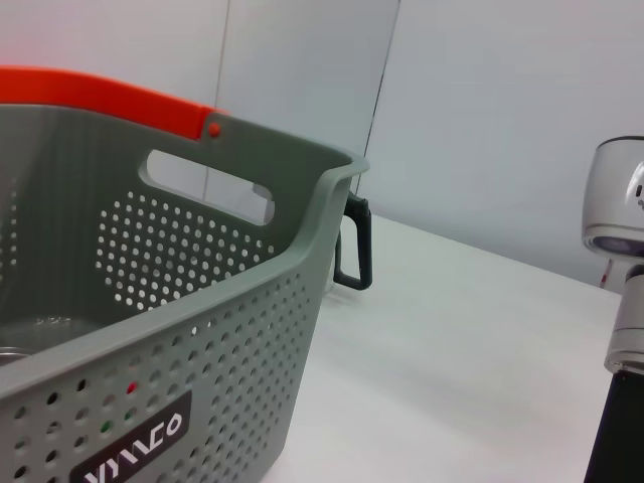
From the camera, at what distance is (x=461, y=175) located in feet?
3.074

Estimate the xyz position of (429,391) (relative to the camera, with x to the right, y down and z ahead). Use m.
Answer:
(0.092, 0.119, 0.500)

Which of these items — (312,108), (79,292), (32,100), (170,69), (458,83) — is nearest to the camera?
(32,100)

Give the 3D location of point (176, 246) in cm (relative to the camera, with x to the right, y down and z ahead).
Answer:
(-9.8, 0.0, 43.4)

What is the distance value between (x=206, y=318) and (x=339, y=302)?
15.94 inches

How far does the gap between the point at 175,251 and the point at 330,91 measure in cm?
45.9

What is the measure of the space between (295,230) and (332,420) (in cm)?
14.7

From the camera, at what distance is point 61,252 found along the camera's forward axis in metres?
0.460

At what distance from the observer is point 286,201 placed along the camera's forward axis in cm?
38.5

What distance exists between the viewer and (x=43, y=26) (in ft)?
1.410

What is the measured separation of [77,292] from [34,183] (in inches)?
3.53

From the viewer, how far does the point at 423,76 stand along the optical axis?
0.923 metres

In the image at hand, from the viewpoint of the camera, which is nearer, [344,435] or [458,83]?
[344,435]

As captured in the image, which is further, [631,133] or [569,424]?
[631,133]

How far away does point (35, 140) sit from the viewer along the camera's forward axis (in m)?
0.425

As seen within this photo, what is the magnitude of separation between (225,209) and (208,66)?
236 millimetres

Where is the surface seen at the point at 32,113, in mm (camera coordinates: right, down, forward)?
(-191, -90, 418)

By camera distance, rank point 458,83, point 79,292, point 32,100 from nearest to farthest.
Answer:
1. point 32,100
2. point 79,292
3. point 458,83

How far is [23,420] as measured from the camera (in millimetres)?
171

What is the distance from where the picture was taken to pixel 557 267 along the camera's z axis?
91.7cm

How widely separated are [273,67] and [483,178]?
39.5cm

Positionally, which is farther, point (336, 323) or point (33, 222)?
point (336, 323)

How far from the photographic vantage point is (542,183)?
89.6 cm
